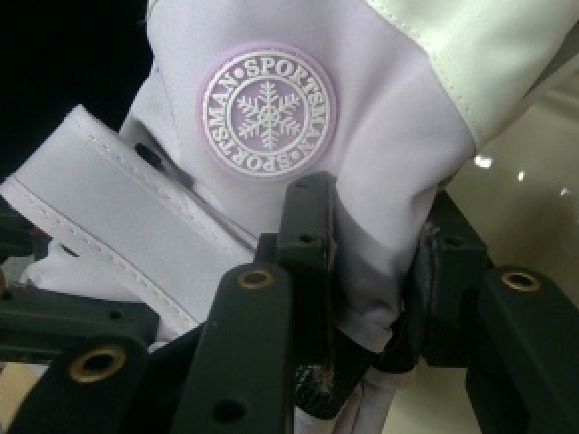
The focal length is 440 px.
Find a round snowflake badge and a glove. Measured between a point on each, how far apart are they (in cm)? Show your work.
Round snowflake badge: pixel (266, 111), depth ≈ 8.9 cm
Glove: pixel (366, 254), depth ≈ 8.8 cm
Offset in the image plane ≈ 3.5 cm
Depth offset = 8.9 − 8.8 = 0.1 cm
Distance = √(offset in the image plane² + depth offset²) = √(3.5² + 0.1²) = 3.5 cm
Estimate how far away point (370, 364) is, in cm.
10.0
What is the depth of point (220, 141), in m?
0.093
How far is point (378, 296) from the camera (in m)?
0.089
